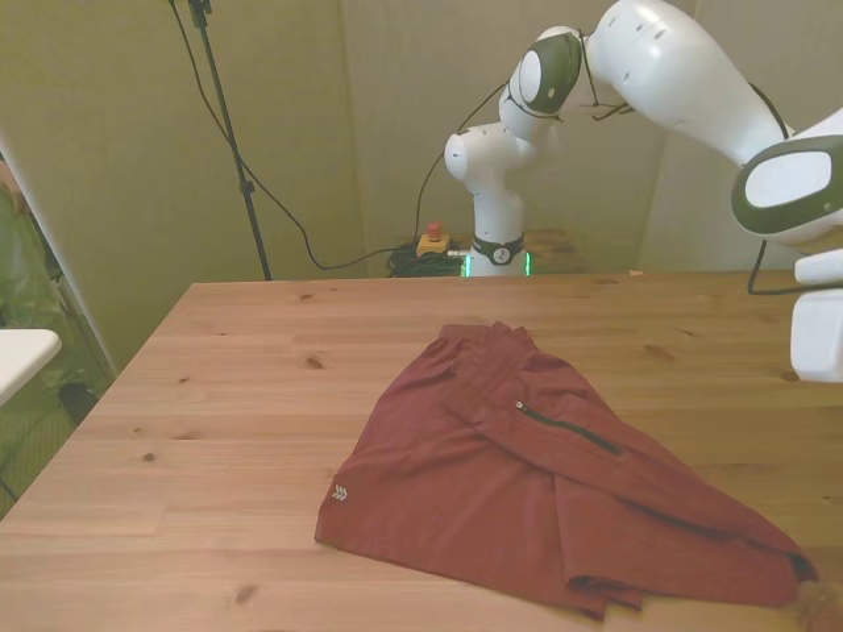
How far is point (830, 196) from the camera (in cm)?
42.4
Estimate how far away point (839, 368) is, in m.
0.374
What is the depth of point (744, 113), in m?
0.590
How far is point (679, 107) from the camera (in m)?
0.595
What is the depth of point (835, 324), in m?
0.374
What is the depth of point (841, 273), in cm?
38.6
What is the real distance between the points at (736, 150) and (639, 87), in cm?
13.8
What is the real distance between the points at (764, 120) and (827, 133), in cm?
16.7
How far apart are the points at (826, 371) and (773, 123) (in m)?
0.342
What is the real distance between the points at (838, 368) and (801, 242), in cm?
16.4
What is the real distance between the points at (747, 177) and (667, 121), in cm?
17.0
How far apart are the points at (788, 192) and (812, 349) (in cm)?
14.8
